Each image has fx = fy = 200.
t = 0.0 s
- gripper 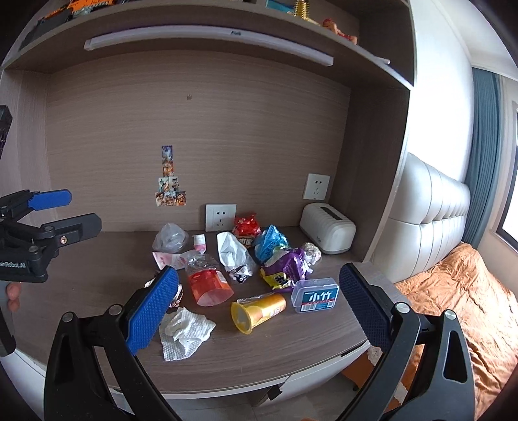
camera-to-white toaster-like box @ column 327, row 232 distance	506 mm.
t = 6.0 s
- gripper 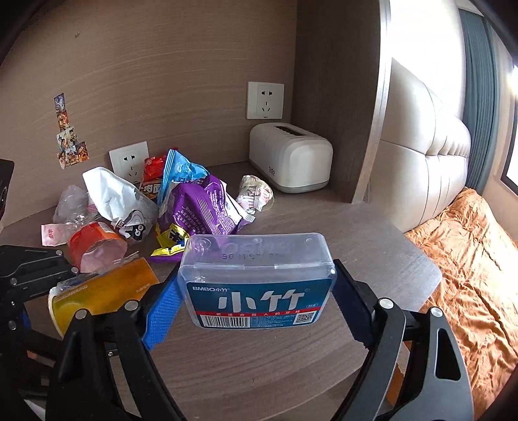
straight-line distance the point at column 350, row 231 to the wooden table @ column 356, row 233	9 mm.
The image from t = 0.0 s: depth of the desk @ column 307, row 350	266 mm.
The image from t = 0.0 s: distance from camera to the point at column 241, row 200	556 mm.
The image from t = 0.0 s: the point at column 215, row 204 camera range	538 mm.
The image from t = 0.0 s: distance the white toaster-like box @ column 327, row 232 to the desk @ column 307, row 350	315 mm.
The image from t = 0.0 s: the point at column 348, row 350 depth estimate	265 mm.
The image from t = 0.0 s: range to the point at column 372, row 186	470 mm.
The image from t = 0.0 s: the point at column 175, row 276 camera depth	104 mm.
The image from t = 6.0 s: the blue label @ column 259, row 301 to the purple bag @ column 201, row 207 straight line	123 mm.
